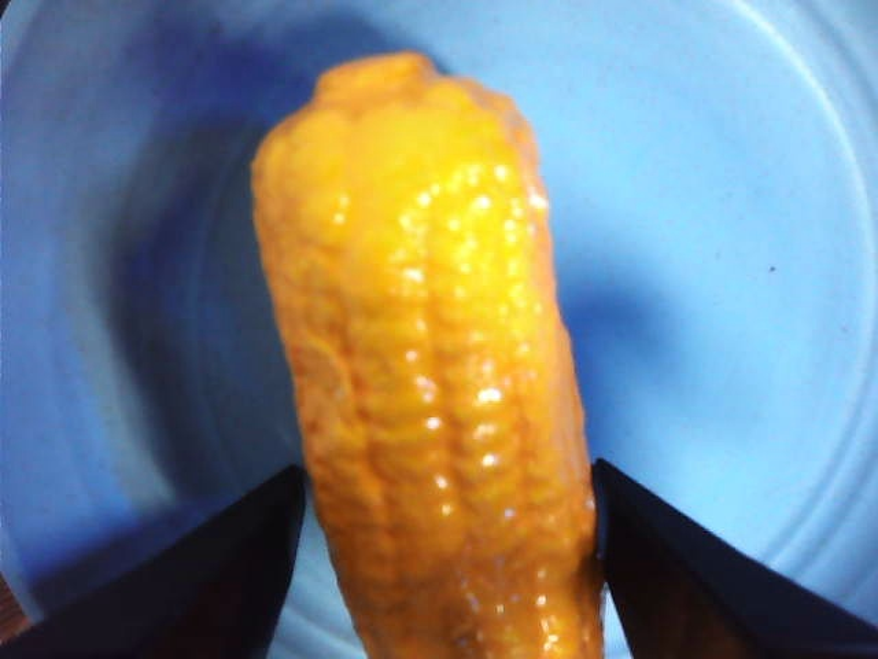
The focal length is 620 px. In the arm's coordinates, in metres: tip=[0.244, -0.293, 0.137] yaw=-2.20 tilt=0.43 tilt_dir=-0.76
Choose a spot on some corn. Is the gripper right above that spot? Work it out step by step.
Corn: pixel (401, 212)
Spot straight below the gripper: (454, 480)
Offset right in the picture: about -0.009 m
Offset up in the picture: about 0.043 m
Picture right, in the arm's axes = (cos(yaw), sin(yaw)) = (cos(-2.20), sin(-2.20)) = (-0.589, -0.808)
Picture up, in the arm's axes = (-sin(yaw), cos(yaw)) = (0.808, -0.589)
Move = offset right * picture right + offset up * picture up = -0.009 * (-0.589, -0.808) + 0.043 * (0.808, -0.589) = (0.040, -0.018) m
Goal = tip + move = (0.244, -0.293) + (0.040, -0.018) = (0.284, -0.311) m
Length of the move = sqrt(0.040^2 + (-0.018)^2) = 0.044 m
Lined up (within 0.02 m)? 0.044 >= 0.02, so no
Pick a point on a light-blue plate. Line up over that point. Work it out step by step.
Light-blue plate: pixel (708, 129)
Spot straight below the gripper: (454, 480)
Offset right in the picture: about 0.053 m
Offset up in the picture: about 0.070 m
Picture right, in the arm's axes = (cos(yaw), sin(yaw)) = (cos(-2.20), sin(-2.20)) = (-0.589, -0.808)
Picture up, in the arm's axes = (-sin(yaw), cos(yaw)) = (0.808, -0.589)
Move = offset right * picture right + offset up * picture up = 0.053 * (-0.589, -0.808) + 0.070 * (0.808, -0.589) = (0.025, -0.084) m
Goal = tip + move = (0.244, -0.293) + (0.025, -0.084) = (0.269, -0.377) m
Length of the move = sqrt(0.025^2 + (-0.084)^2) = 0.088 m
Already lined up (within 0.02 m)? 0.088 >= 0.02, so no
